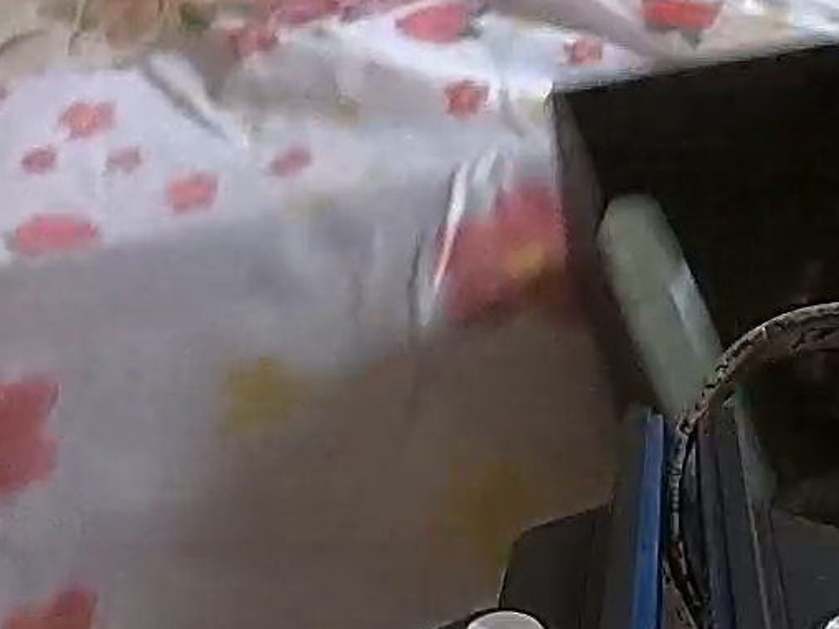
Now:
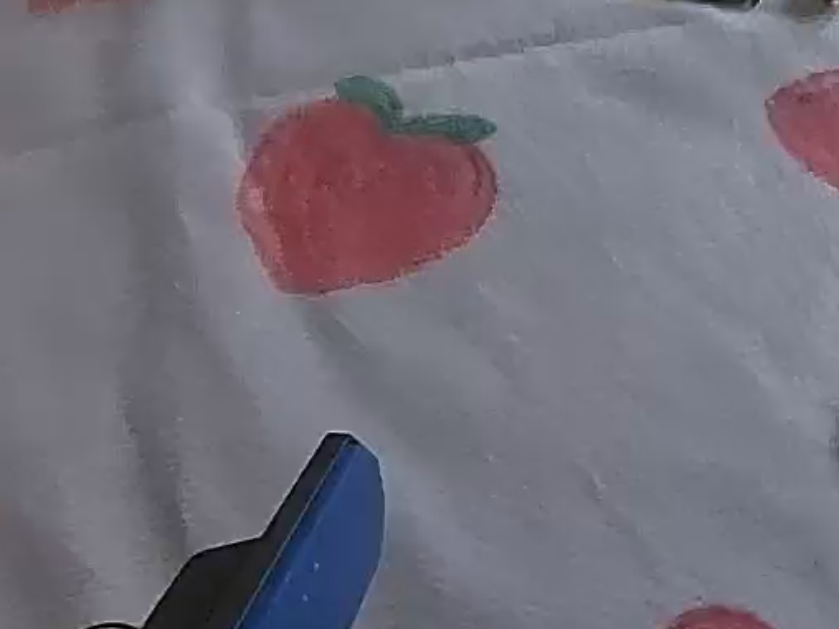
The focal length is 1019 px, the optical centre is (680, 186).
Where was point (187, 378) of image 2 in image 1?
out of view
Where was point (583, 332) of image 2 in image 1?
out of view
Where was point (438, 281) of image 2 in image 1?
out of view
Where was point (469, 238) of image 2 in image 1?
out of view
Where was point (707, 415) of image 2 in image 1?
out of view
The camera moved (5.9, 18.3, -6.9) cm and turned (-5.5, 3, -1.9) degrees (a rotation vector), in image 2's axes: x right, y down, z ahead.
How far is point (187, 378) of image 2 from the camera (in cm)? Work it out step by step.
Match in image 1: out of view, so can't triangulate
Depth ≈ 14.9 cm
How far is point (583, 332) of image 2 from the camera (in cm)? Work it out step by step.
Match in image 1: out of view, so can't triangulate
Depth ≈ 16.3 cm
